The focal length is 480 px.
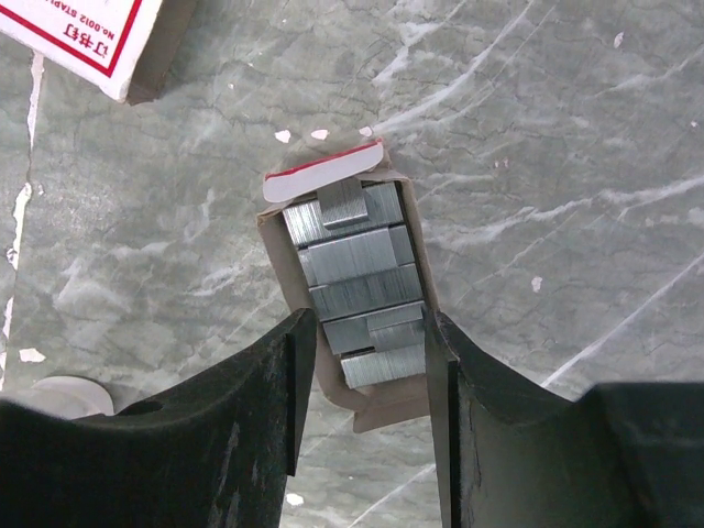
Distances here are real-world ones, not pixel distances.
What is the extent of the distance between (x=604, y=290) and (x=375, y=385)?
0.09 metres

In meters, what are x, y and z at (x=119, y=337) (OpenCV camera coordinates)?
(-0.081, 0.025, 0.172)

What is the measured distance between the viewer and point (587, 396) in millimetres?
32

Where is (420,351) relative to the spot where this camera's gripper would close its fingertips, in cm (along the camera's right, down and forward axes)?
(1.7, 1.1, 0.9)

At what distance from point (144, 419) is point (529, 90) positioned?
0.407 ft

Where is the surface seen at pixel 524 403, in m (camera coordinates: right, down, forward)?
(0.027, 0.022, 0.073)

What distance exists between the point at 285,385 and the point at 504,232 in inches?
3.28

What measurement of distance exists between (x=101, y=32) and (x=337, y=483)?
0.17m

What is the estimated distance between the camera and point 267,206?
0.493 feet

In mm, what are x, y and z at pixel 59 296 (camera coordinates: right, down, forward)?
(-98, 11, 167)

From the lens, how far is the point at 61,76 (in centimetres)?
13.9

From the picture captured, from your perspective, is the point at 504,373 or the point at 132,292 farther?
the point at 132,292

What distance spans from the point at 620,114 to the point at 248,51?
4.25 inches

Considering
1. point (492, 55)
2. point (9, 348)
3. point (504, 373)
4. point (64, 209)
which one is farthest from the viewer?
point (9, 348)

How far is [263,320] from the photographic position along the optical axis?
0.17 meters

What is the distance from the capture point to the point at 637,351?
0.16 m

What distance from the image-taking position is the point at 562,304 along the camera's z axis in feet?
0.52

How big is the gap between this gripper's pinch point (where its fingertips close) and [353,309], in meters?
0.007

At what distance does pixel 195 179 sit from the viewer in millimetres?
149

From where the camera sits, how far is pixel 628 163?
0.14 m

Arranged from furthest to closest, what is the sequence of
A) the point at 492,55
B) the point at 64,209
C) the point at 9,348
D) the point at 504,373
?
the point at 9,348
the point at 64,209
the point at 492,55
the point at 504,373

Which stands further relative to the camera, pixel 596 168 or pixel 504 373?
pixel 596 168

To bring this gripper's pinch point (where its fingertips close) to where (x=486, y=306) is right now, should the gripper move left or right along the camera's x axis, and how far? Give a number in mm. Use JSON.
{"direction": "right", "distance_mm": 40}

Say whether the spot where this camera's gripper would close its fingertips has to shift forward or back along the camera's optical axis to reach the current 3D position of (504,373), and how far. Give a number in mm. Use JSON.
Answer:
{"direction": "back", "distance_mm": 57}

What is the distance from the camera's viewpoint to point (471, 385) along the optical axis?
8.5 cm

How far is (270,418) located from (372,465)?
107 mm

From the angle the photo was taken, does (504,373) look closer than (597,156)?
Yes
